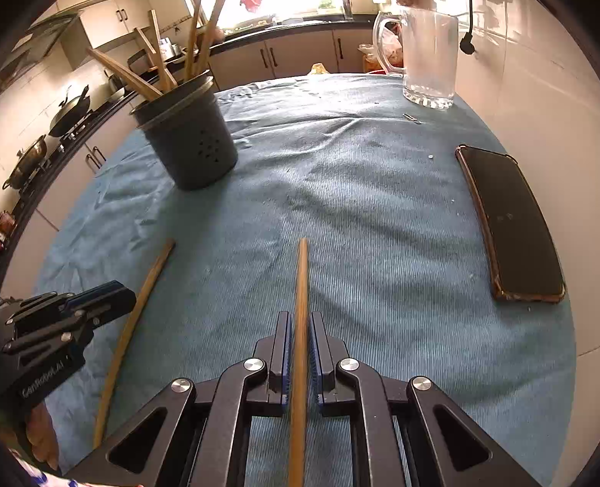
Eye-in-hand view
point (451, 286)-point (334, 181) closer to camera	point (451, 286)
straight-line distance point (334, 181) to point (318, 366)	14.7 centimetres
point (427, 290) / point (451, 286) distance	1.8 centimetres
